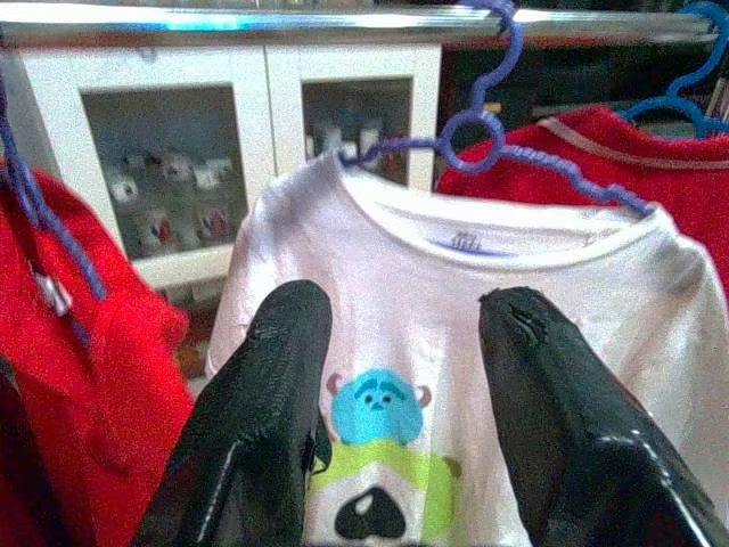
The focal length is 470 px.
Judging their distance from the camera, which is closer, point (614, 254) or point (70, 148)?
point (614, 254)

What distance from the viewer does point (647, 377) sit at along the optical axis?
0.325 m

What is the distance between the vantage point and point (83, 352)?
241 millimetres

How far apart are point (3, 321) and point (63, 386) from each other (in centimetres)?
4.2

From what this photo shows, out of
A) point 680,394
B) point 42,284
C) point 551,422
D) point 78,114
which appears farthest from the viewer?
point 78,114

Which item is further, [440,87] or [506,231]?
[440,87]

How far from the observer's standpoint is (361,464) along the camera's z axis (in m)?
0.384

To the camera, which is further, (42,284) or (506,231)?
(506,231)

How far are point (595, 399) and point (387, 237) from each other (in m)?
0.279

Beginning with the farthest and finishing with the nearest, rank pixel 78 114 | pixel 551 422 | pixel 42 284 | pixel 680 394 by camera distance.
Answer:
pixel 78 114 → pixel 680 394 → pixel 42 284 → pixel 551 422

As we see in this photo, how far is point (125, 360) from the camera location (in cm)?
21.9

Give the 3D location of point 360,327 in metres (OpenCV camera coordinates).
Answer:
(-0.006, 0.042, 0.366)

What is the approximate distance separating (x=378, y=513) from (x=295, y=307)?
35.9 centimetres

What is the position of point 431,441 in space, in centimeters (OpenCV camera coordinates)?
(5.1, 13.6, 37.5)

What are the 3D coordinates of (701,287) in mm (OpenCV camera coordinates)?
(227, 9, 313)

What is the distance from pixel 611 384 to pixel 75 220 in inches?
11.84

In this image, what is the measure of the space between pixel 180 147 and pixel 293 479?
0.856m

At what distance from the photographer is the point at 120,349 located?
0.221 m

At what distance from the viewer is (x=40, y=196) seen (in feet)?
0.801

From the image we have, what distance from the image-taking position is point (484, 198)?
1.331ft

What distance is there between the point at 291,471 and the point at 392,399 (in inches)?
12.51

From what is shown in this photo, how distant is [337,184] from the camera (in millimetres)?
333

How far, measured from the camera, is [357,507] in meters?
0.388
